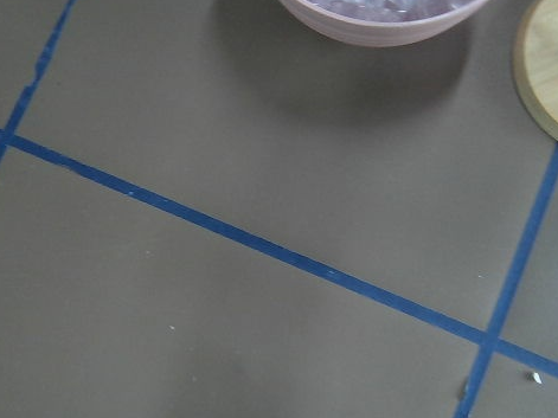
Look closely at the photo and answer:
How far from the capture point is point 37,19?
0.45 metres

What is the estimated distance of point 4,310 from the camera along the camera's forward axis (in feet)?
1.34

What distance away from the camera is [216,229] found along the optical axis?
0.41 metres

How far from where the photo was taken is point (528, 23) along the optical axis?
425 mm

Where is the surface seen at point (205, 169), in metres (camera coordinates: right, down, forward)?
(-0.057, -0.030, 0.424)

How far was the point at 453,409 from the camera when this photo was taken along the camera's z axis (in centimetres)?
38.5

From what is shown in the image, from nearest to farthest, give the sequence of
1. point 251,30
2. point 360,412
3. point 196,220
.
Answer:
point 360,412 → point 196,220 → point 251,30

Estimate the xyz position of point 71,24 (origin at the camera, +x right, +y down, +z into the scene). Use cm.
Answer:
(-16.9, -15.1, 45.0)

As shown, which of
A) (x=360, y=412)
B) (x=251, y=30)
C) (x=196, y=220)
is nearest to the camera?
(x=360, y=412)

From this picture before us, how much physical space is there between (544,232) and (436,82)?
13.9 centimetres

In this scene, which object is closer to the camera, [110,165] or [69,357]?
[69,357]

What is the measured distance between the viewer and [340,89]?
17.01 inches

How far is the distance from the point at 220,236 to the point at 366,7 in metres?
0.19

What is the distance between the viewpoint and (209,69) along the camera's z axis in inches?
17.29

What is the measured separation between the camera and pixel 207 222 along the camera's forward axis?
41.7 centimetres

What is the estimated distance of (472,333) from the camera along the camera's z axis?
395 millimetres

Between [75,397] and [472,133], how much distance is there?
35.7 cm

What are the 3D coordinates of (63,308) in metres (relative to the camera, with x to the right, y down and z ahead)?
(-0.162, 0.075, 0.407)

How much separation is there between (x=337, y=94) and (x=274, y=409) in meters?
0.24

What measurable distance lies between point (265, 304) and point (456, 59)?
24.1 centimetres

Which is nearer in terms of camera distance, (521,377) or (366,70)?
(521,377)
